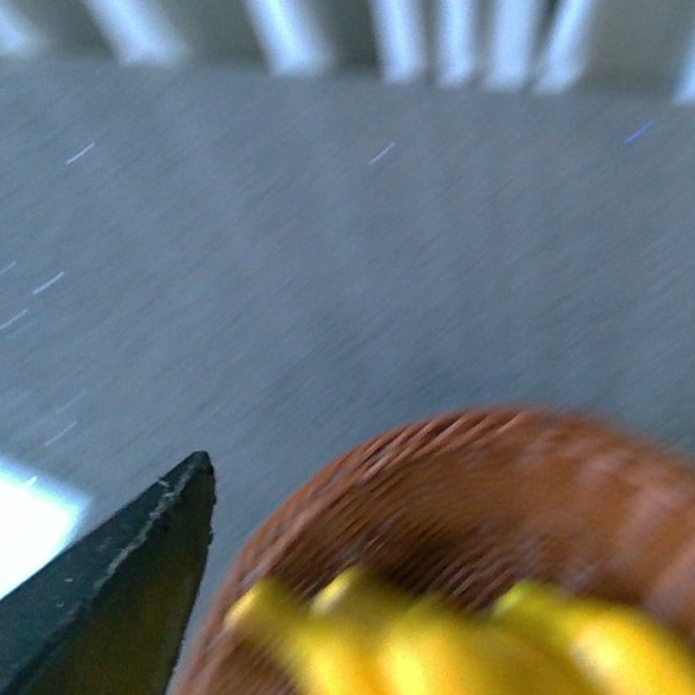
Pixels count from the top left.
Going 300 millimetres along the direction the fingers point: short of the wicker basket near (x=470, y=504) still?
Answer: No.
